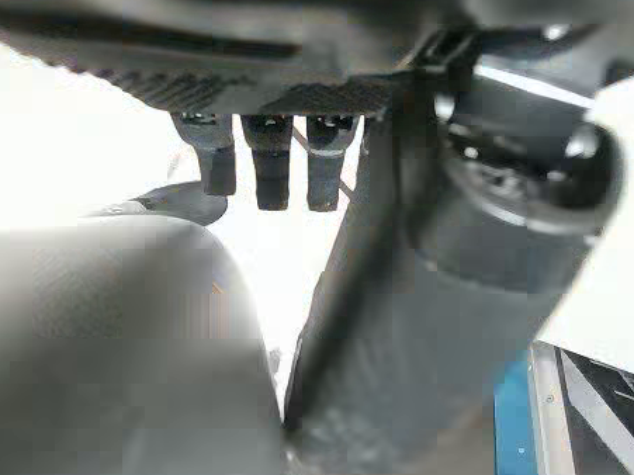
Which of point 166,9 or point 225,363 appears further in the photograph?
point 225,363

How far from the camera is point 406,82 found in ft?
0.20

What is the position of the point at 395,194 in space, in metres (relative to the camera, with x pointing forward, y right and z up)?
(0.058, 0.011, 0.006)

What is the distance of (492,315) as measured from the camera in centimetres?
5.8

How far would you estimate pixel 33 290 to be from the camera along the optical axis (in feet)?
0.31

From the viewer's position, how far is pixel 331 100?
0.07 metres

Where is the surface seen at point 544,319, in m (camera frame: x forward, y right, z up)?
(0.061, 0.033, -0.012)

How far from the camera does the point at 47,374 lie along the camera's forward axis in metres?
0.08

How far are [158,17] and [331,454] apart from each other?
9.0cm

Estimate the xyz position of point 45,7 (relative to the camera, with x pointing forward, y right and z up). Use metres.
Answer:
(0.048, -0.030, 0.025)

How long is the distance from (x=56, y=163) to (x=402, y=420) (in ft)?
2.42

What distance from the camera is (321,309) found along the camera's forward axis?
8.1 cm

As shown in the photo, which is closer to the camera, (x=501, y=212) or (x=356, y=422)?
(x=501, y=212)

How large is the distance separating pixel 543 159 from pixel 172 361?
80 millimetres

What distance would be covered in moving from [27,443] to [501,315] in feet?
0.24

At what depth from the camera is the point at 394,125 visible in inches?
2.39

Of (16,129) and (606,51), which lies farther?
(16,129)

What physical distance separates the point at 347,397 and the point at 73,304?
6.3 centimetres

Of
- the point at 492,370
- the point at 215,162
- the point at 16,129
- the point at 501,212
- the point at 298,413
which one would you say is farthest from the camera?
the point at 16,129

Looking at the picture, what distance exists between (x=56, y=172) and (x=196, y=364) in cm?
70.2

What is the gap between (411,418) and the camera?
0.08 metres

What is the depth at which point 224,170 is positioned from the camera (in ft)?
0.47

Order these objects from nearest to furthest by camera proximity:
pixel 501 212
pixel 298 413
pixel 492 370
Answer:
pixel 501 212 → pixel 492 370 → pixel 298 413
